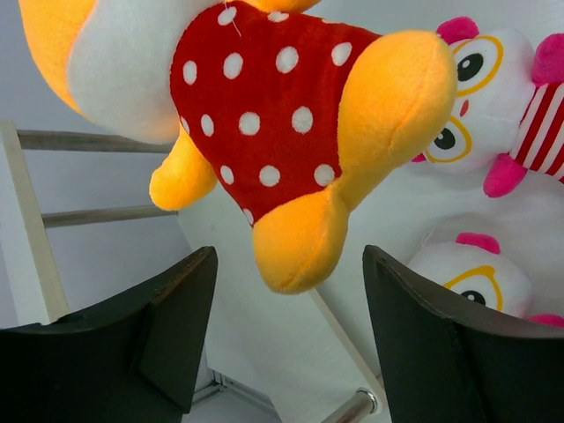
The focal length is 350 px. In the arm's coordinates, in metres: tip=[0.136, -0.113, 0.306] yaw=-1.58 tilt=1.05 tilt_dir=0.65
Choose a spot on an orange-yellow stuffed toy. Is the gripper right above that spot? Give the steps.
Orange-yellow stuffed toy: pixel (286, 106)
Where the gripper would land: (501, 207)
Error right in the picture ≈ 0.020 m (as if seen from straight overhead; perspective puts the point's pixel left of the landing spot)
Error up in the picture ≈ 0.058 m
Picture right, in the arm's axes = (cos(yaw), sin(yaw)) = (cos(-1.58), sin(-1.58)) = (-0.009, -1.000)
Picture up, in the arm's axes = (-sin(yaw), cos(yaw)) = (1.000, -0.009)
Move = error right × picture right + error up × picture up = 0.020 × (-0.009, -1.000) + 0.058 × (1.000, -0.009) = (0.058, -0.021) m
Target = tip + move = (0.136, -0.113) + (0.058, -0.021) = (0.194, -0.134) m
Distance to move = √(0.058² + (-0.021)²) = 0.062 m
Lined up (within 0.02 m)? 0.062 ≥ 0.02, so no
